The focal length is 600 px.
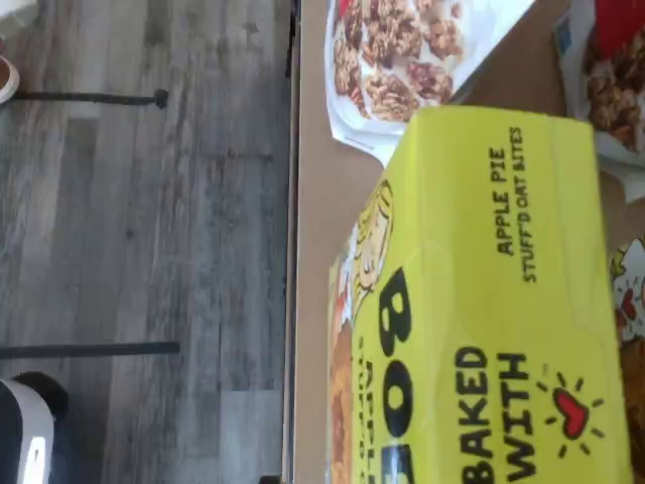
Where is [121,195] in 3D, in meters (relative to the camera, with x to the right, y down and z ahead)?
(-0.367, -0.101, 1.067)

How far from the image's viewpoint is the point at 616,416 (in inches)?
5.28

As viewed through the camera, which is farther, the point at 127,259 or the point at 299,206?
the point at 127,259

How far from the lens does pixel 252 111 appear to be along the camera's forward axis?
114.3 cm

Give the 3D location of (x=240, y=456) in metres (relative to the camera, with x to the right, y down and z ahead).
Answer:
(-0.140, 0.313, 0.943)

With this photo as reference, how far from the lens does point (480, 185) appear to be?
14.9 cm

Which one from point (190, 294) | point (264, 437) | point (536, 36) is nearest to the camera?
point (536, 36)

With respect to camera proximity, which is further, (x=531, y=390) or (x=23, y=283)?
(x=23, y=283)

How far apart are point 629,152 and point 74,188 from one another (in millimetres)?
971

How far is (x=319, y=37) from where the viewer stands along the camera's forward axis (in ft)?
1.118

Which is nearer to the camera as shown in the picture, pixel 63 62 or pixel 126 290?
pixel 126 290

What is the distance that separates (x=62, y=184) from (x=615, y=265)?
1008 mm

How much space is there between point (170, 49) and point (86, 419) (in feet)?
2.261

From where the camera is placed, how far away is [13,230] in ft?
3.383

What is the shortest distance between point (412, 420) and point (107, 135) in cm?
108.2

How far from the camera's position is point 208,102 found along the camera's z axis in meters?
1.142

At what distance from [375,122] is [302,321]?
0.100 meters

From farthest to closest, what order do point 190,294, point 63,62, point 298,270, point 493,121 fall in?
point 63,62, point 190,294, point 298,270, point 493,121

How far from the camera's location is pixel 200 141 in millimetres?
1113

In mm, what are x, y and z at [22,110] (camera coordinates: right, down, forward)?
(-558, -258, 1106)

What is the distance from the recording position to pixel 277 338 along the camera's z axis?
1008 mm

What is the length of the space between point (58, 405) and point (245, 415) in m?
0.272

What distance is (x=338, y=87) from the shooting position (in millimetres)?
299
